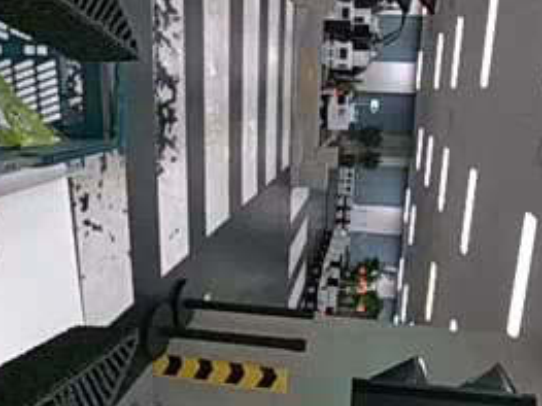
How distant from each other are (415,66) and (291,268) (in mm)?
8769

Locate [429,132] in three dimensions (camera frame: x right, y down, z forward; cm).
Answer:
(386.6, -171.1, 1054.1)

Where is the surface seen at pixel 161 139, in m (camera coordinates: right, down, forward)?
(-0.609, -0.363, 2.576)

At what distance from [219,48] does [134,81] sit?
1.25 meters

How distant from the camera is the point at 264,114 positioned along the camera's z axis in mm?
4847

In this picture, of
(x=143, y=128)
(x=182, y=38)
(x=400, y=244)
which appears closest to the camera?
(x=143, y=128)

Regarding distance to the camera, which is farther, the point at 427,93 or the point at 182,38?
the point at 427,93

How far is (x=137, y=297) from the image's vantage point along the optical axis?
2449mm

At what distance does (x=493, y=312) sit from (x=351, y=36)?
599.2cm

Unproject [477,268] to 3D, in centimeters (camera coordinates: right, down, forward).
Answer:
(263.0, 84.1, 549.8)

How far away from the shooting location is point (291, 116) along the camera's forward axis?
6407 mm

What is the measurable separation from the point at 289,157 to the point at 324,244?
5709 mm

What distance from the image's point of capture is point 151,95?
2.43 meters

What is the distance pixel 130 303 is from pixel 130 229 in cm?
39.0

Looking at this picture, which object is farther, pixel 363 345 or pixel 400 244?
pixel 400 244

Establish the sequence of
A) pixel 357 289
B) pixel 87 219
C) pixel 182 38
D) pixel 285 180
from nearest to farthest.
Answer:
pixel 87 219 < pixel 182 38 < pixel 285 180 < pixel 357 289

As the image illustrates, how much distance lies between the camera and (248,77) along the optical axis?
4.16 metres

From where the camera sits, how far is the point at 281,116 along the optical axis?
574.9 centimetres

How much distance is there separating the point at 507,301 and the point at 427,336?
1.86 meters

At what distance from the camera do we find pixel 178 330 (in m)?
2.64

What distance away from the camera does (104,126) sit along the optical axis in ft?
1.59

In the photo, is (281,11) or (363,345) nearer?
(363,345)

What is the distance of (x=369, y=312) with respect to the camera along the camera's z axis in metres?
10.44
